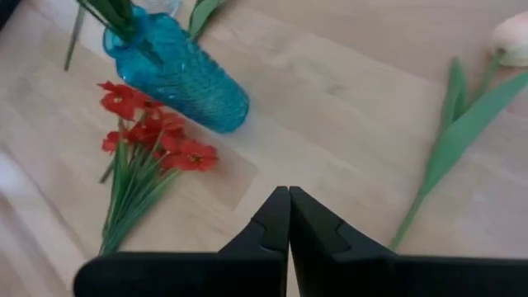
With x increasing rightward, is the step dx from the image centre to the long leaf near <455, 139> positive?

yes

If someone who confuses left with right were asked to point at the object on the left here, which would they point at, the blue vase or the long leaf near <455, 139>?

the long leaf

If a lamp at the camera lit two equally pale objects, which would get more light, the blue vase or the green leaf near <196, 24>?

the blue vase

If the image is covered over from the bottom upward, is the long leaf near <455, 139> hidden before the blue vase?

yes

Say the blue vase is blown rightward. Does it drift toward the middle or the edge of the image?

the middle

